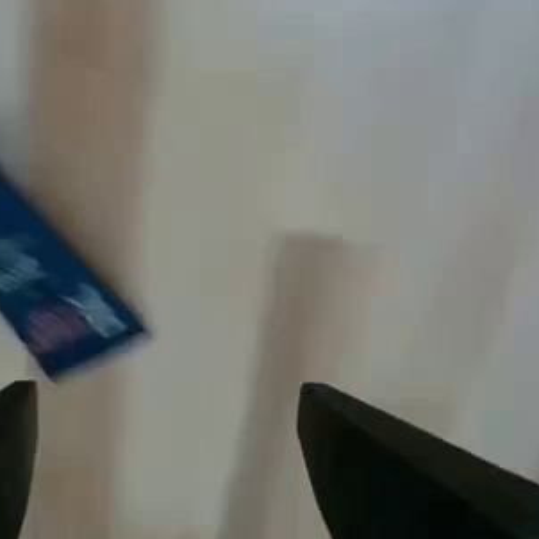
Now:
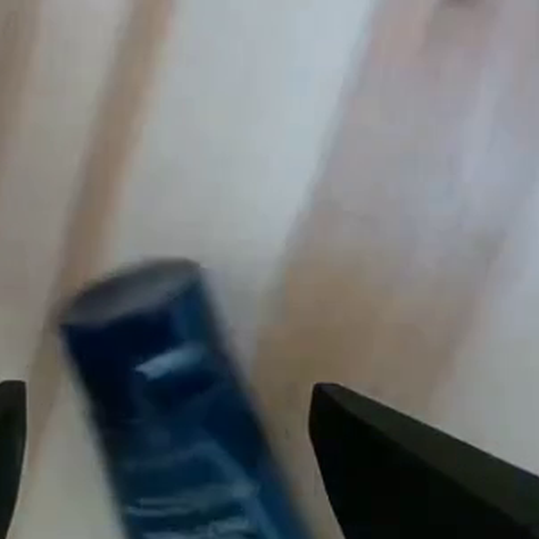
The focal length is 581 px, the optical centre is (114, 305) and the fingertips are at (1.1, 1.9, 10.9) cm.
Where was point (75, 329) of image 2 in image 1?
out of view
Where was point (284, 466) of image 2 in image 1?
[49, 221]
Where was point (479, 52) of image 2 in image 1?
out of view
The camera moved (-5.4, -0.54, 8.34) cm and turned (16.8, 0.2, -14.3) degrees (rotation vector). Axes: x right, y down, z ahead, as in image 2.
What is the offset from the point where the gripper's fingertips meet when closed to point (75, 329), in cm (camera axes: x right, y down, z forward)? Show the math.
Match in image 1: out of view, so can't triangulate
Depth ≈ 9.9 cm
Right of the camera = (x - centre x) × depth / focal length = (75 - 114) × 9.9 / 581 = -0.7 cm
Down from the camera = (y - centre y) × depth / focal length = (329 - 305) × 9.9 / 581 = 0.4 cm
From the fingertips = (right, down, depth) - fingertips = (-0.7, 0.4, 9.9) - (1.1, 1.9, 10.9) = (-1.8, -1.5, -1.0) cm
Would closing now pinch that exact spot? maybe
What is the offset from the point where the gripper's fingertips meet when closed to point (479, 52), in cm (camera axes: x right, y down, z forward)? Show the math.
Match in image 1: out of view, so can't triangulate
Depth ≈ 10.3 cm
Right of the camera = (x - centre x) × depth / focal length = (479 - 114) × 10.3 / 581 = 6.5 cm
Down from the camera = (y - centre y) × depth / focal length = (52 - 305) × 10.3 / 581 = -4.5 cm
From the fingertips = (right, down, depth) - fingertips = (6.5, -4.5, 10.3) - (1.1, 1.9, 10.9) = (5.4, -6.4, -0.6) cm
Would closing now pinch that exact spot? no
